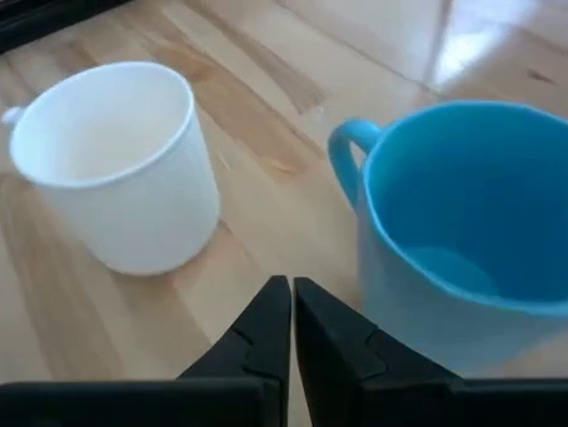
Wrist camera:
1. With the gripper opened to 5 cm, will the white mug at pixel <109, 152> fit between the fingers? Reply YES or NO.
NO
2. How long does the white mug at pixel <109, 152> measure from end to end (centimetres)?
10.9
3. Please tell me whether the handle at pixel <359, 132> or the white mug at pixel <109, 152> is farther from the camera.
white mug
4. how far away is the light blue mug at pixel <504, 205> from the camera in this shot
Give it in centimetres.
17.7
